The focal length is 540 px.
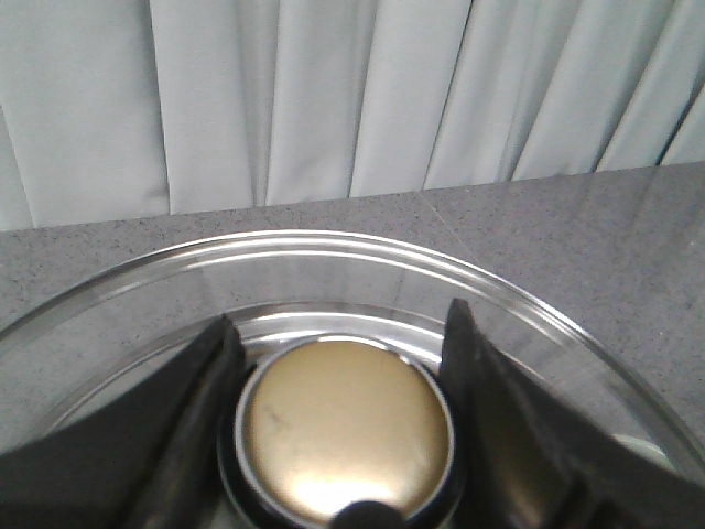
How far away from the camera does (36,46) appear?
393 mm

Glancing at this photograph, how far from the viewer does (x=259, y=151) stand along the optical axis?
0.524 metres

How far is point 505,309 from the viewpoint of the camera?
0.190 m

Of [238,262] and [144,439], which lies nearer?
[144,439]

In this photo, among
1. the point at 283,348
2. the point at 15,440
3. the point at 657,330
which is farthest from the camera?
the point at 657,330

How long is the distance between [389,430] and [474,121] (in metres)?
0.544

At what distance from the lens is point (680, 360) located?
0.450 m

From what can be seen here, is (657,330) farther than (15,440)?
Yes

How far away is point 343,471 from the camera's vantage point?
0.087 meters

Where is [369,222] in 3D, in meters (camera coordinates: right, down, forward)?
(0.017, -0.019, 0.562)

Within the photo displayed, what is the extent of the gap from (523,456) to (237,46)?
0.430 m

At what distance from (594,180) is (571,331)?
586 mm

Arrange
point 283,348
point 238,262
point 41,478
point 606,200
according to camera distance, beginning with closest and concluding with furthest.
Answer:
point 41,478, point 283,348, point 238,262, point 606,200

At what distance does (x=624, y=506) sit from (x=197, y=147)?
0.474 m

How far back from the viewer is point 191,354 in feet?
0.323

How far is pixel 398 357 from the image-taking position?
0.107 meters

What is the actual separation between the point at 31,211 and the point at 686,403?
1.836 feet

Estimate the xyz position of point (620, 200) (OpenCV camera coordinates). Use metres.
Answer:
(0.328, -0.049, 0.668)

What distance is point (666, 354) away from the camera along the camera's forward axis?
1.492 feet

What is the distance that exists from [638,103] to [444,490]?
27.34 inches

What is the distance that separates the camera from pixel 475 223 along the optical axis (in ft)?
1.923

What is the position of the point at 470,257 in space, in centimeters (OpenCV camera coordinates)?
(11.6, 1.7, 53.5)
